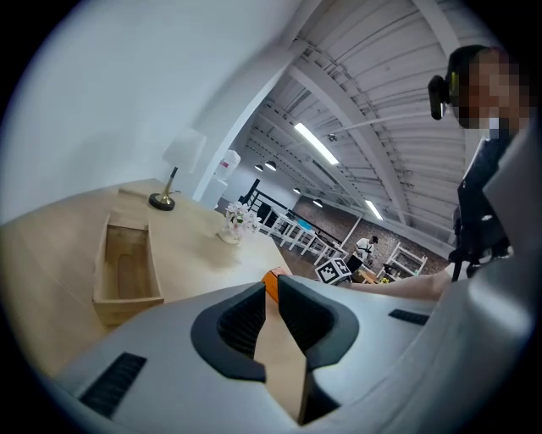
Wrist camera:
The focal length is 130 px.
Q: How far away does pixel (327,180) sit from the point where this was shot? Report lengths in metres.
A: About 4.284 metres
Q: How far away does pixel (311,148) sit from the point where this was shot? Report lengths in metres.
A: About 3.327 metres
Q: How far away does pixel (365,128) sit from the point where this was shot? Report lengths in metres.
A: About 1.536 metres
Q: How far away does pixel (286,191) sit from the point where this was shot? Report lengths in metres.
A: About 4.631 metres
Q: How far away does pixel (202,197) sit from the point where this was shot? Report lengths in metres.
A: About 1.682 metres
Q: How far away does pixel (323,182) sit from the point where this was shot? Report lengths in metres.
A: About 4.535 metres
